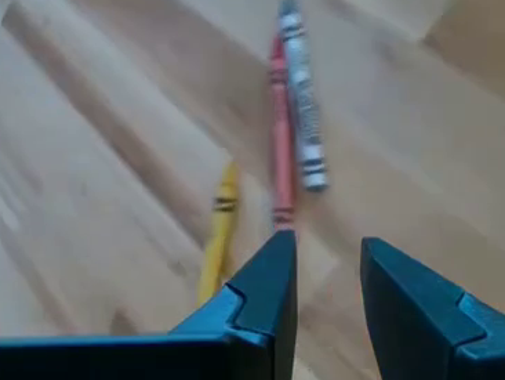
A speaker who always confuses left and right asks for 'the right one' of the greyish crayon located at (305, 108) and the yellow crayon located at (228, 190) in this picture. Which do they actually want, the yellow crayon located at (228, 190) or the greyish crayon located at (305, 108)?
the yellow crayon

Rotate this picture by 180°. Which side is the yellow crayon located at (228, 190) on relative to the greyish crayon located at (305, 108), right or left?
right

